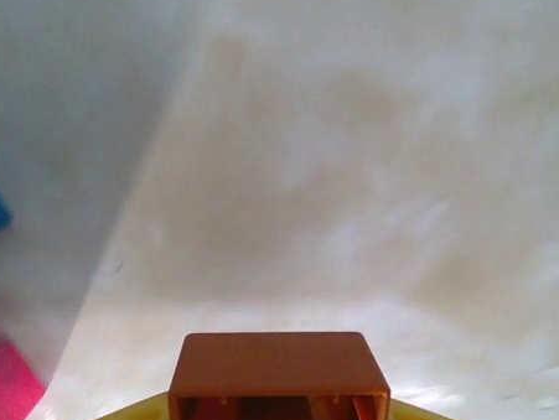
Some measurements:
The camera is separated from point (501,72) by 15.6 cm.
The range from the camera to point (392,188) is 15.3 cm.
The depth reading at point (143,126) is 14.1 cm.
